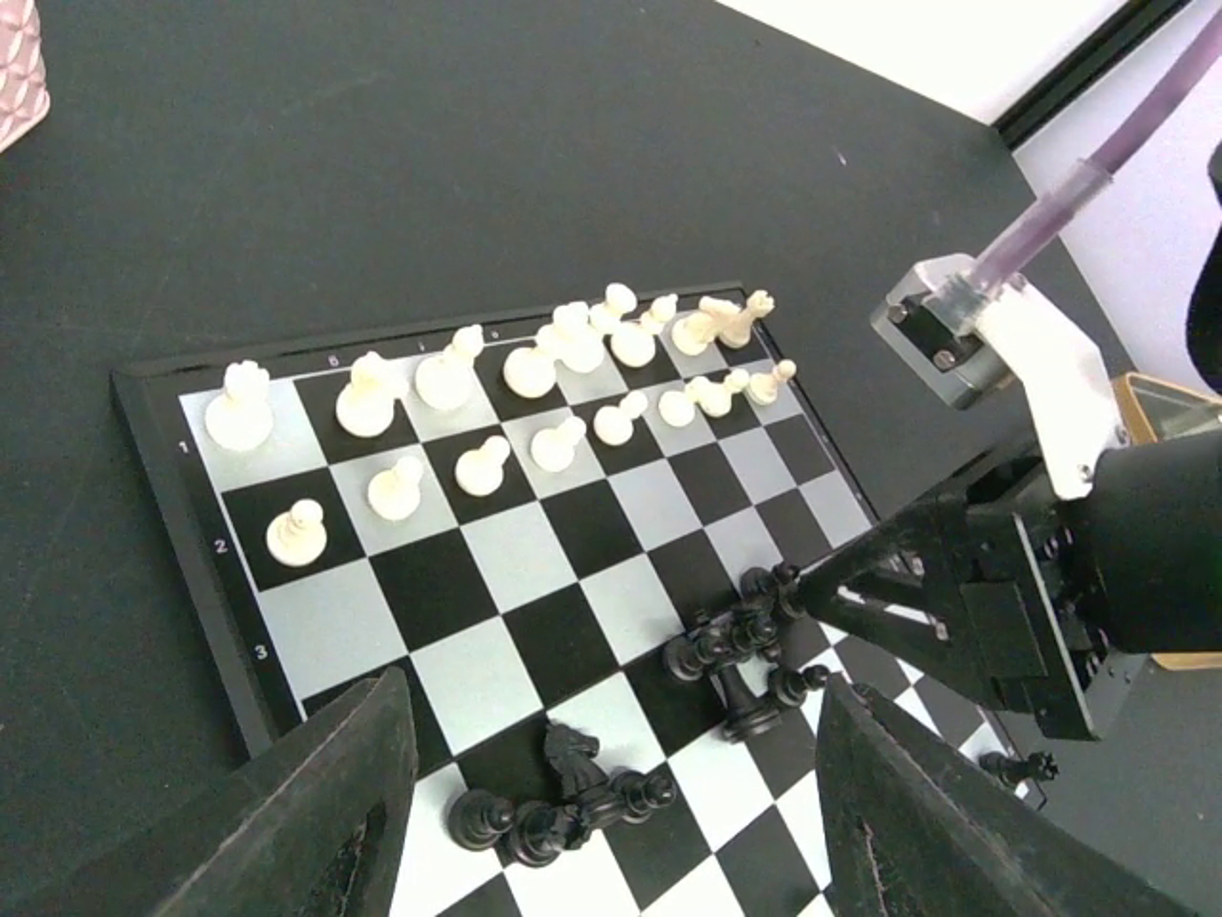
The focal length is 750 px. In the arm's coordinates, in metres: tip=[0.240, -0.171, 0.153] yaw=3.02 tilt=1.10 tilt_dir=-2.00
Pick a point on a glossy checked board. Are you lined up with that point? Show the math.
Glossy checked board: at (527, 602)
Where the gripper would land, going straight down: (347, 833)
Offset right in the picture: about 0.040 m
Offset up in the picture: about 0.068 m
Picture right, in the arm's axes = (cos(yaw), sin(yaw)) = (cos(3.02), sin(3.02)) = (-0.993, 0.121)
Picture up, in the arm's axes = (-sin(yaw), cos(yaw)) = (-0.121, -0.993)
Move = offset right * picture right + offset up * picture up = 0.040 * (-0.993, 0.121) + 0.068 * (-0.121, -0.993) = (-0.048, -0.063) m
New position = tip + move = (0.240, -0.171) + (-0.048, -0.063) = (0.192, -0.234) m
Distance to move = sqrt((-0.048)^2 + (-0.063)^2) = 0.079 m
Lined up (within 0.02 m)? 0.079 >= 0.02, so no
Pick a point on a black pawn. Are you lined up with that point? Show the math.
Black pawn: at (482, 816)
Where the gripper would land, going straight down: (347, 833)
Offset right in the picture: about 0.027 m
Offset up in the picture: about 0.002 m
Picture right, in the arm's axes = (cos(yaw), sin(yaw)) = (cos(3.02), sin(3.02)) = (-0.993, 0.121)
Picture up, in the arm's axes = (-sin(yaw), cos(yaw)) = (-0.121, -0.993)
Move = offset right * picture right + offset up * picture up = 0.027 * (-0.993, 0.121) + 0.002 * (-0.121, -0.993) = (-0.027, 0.001) m
New position = tip + move = (0.240, -0.171) + (-0.027, 0.001) = (0.213, -0.170) m
Distance to move = sqrt((-0.027)^2 + 0.001^2) = 0.027 m
Lined up (within 0.02 m)? 0.027 >= 0.02, so no
